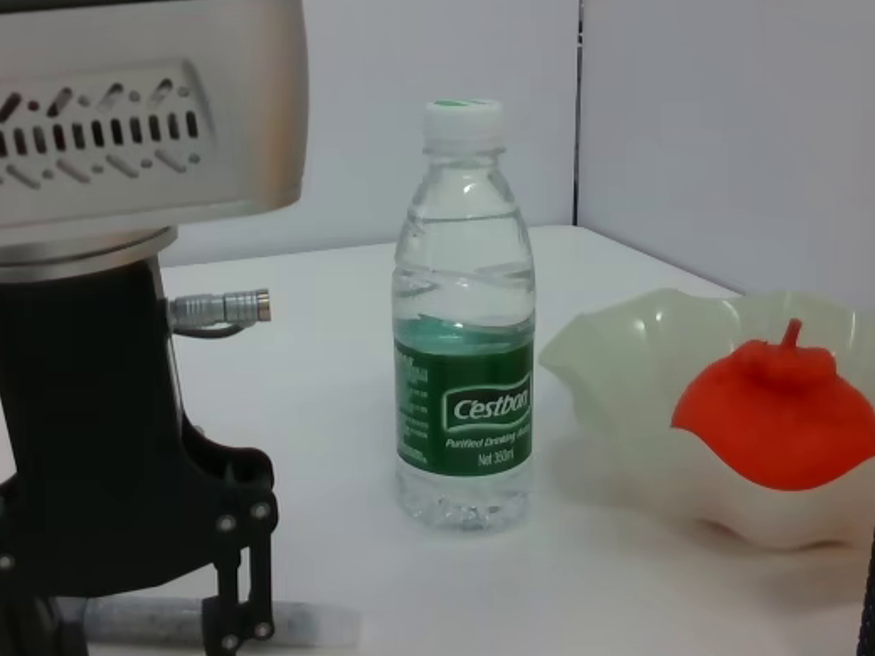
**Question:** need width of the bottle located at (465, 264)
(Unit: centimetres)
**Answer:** 5.6 cm

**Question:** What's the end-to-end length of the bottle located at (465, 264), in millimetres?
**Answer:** 177 mm

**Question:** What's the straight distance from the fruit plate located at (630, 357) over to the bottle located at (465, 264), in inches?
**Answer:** 6.5 in

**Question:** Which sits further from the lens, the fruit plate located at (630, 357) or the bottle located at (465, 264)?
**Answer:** the fruit plate

